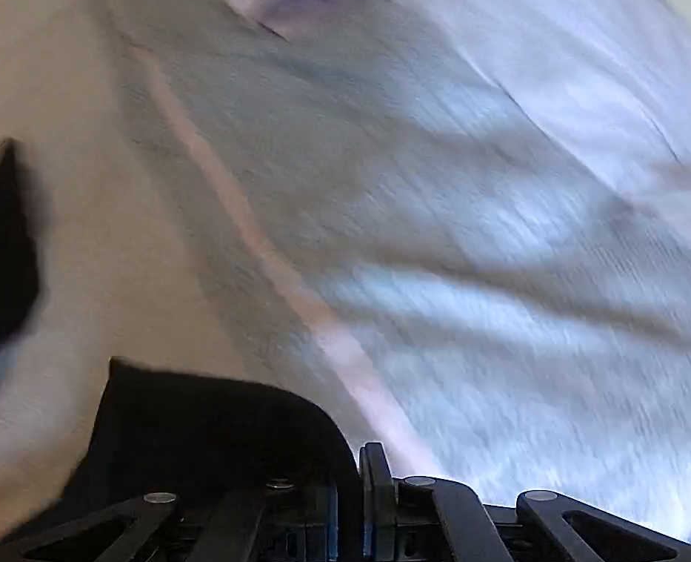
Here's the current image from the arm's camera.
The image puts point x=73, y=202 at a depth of 16.8 inches.
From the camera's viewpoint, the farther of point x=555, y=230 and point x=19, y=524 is point x=555, y=230.
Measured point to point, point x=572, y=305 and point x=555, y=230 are 2.7 inches apart.
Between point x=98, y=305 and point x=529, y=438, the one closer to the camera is point x=529, y=438.
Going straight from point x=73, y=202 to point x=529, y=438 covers 15.7 inches.
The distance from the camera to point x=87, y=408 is 12.5 inches.
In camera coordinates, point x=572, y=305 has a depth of 14.7 inches.
